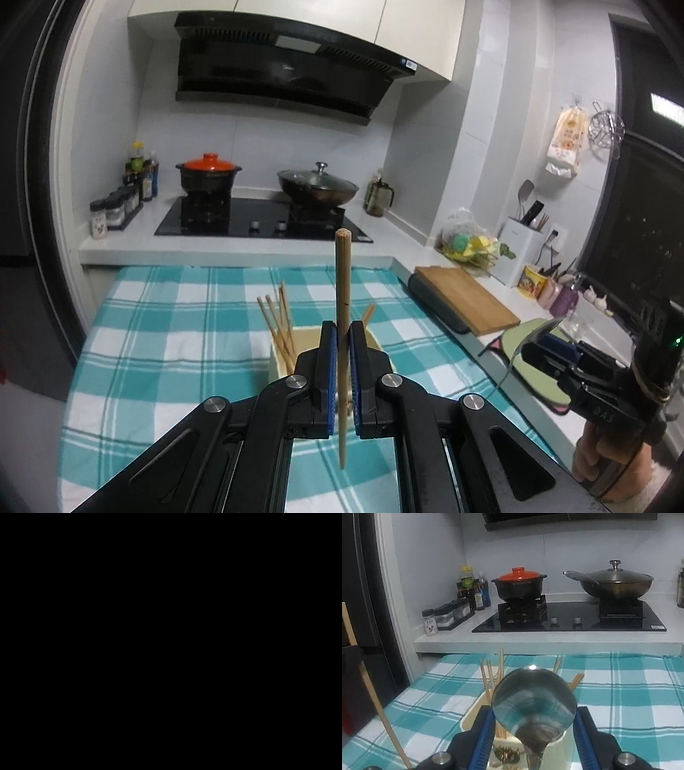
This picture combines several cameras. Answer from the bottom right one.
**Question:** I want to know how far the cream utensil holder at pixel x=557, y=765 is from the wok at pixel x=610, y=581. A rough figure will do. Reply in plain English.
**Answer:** Best guess: 28 inches.

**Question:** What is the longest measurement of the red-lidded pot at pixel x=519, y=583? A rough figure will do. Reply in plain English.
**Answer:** 8 inches or so.

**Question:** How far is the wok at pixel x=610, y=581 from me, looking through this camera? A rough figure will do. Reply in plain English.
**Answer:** Maybe 33 inches.

